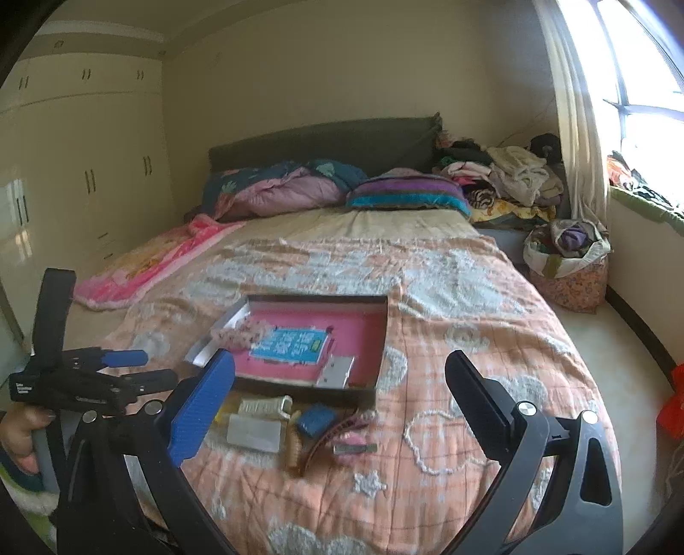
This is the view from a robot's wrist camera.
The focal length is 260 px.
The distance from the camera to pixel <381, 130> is 6.2 ft.
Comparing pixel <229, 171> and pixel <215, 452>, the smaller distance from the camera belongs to pixel <215, 452>.
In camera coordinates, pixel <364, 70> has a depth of 5.8 ft.
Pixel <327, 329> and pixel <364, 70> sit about 7.8 ft from each other.
